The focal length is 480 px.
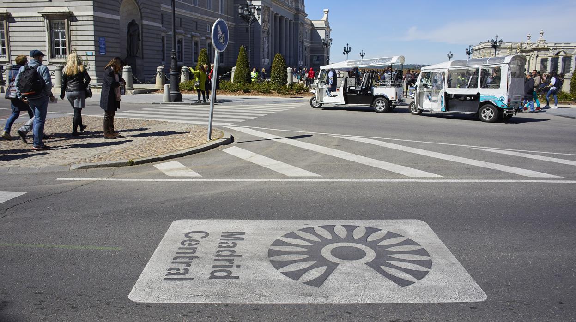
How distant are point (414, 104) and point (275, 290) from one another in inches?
697

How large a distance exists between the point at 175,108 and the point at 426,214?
1704 centimetres

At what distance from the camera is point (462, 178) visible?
26.7ft

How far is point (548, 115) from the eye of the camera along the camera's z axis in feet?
68.3

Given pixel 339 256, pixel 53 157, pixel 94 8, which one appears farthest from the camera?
pixel 94 8

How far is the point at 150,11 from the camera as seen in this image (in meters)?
41.7

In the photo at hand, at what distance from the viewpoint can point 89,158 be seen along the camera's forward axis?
9.16 metres

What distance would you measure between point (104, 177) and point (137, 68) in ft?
115

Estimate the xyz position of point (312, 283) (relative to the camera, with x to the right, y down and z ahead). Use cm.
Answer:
(20, 101, 396)

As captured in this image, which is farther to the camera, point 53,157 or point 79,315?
point 53,157

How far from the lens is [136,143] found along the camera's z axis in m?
10.9

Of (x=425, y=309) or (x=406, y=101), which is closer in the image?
(x=425, y=309)

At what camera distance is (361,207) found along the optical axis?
20.4 ft

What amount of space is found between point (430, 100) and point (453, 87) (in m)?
1.20

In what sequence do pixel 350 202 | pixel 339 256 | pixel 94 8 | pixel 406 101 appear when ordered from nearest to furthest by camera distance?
pixel 339 256 → pixel 350 202 → pixel 406 101 → pixel 94 8

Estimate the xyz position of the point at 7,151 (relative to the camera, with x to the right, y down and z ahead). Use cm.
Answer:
(-570, -19, 974)

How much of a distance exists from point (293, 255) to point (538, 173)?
20.0 ft

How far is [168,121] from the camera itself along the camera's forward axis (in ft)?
50.7

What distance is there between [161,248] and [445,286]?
2.66 meters

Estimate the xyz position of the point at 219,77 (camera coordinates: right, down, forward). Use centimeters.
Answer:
(-554, -680, 3884)

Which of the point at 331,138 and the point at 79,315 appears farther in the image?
the point at 331,138

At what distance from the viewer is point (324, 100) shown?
22.3 meters

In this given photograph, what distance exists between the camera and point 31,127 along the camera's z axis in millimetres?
10617
